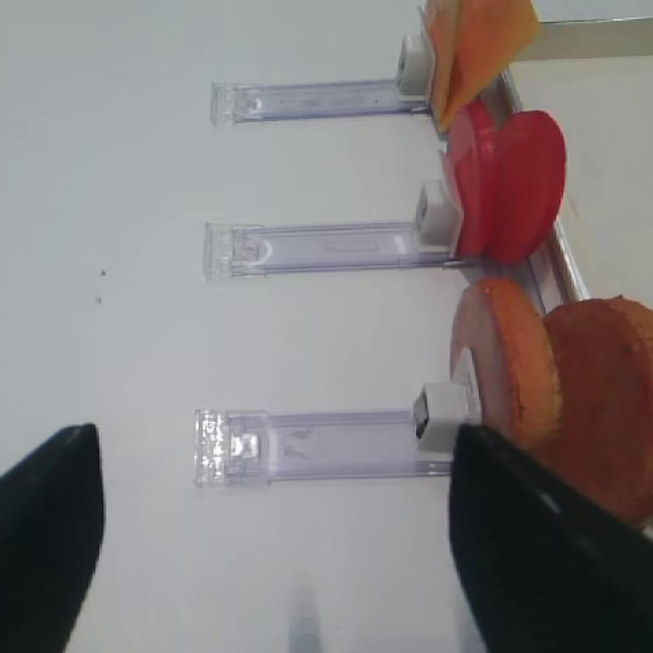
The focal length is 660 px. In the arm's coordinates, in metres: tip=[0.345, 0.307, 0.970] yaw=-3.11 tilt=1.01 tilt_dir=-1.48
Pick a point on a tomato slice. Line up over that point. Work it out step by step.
Tomato slice: at (531, 143)
Spot straight below the gripper: (314, 641)
Error right in the image ~ 0.121 m
Error up in the image ~ 0.208 m
Image right, in the arm's axes = (cos(yaw), sin(yaw)) = (cos(-3.11), sin(-3.11)) = (-1.000, -0.032)
Image up, in the arm's axes = (-sin(yaw), cos(yaw)) = (0.032, -1.000)
Move = error right * image right + error up * image up = 0.121 * (-1.000, -0.032) + 0.208 * (0.032, -1.000) = (-0.114, -0.212) m
New position = tip + move = (0.345, 0.307) + (-0.114, -0.212) = (0.231, 0.095) m
Distance to move = sqrt((-0.114)**2 + (-0.212)**2) = 0.241 m
Lined up before the move (within 0.02 m)? 0.241 >= 0.02, so no
